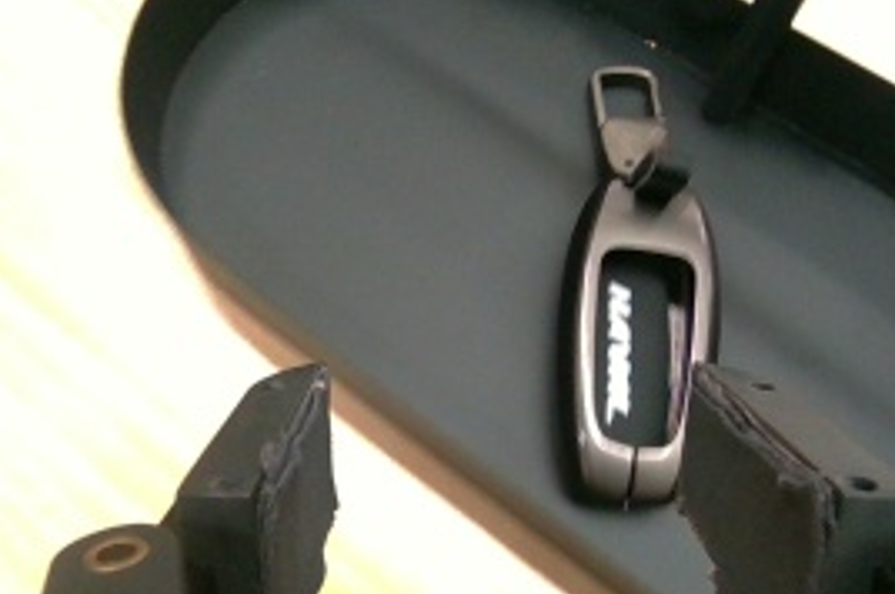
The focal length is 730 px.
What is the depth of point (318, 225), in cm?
21.3
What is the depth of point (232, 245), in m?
0.211
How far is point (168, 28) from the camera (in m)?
0.216
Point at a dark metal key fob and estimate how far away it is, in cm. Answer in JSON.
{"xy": [642, 281], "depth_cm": 19.5}
